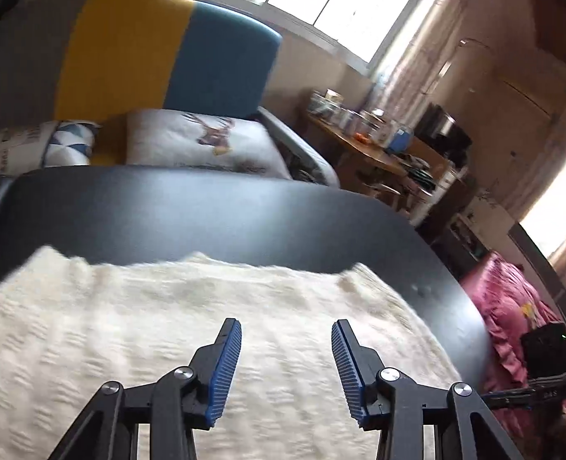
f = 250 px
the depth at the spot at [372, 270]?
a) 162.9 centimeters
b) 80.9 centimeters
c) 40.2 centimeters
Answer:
c)
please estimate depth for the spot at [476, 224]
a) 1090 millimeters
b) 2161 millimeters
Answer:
b)
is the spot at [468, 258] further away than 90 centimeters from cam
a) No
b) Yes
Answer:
b)
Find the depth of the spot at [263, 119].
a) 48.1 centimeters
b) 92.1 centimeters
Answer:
b)
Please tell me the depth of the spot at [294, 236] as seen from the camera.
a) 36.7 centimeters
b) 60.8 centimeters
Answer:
a)
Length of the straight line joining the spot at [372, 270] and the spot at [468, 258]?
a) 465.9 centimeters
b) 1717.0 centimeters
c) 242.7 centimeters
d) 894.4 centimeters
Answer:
c)
